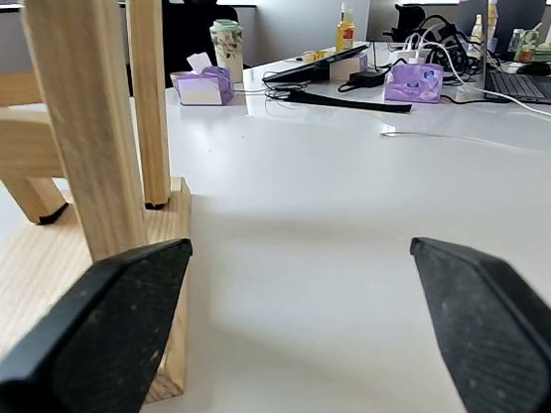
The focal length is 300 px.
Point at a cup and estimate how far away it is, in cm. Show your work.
Location: (225, 32)
Edges: (214, 51), (241, 51)
Span in the image = 241 − 214 = 27 px
Physical span ≈ 7.2 cm
Depth = focal length × physical span ÷ span in the image = 300 × 7.2 ÷ 27 = 80.0 cm
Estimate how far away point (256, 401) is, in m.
0.162
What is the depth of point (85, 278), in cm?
6.5
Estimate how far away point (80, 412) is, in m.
0.053
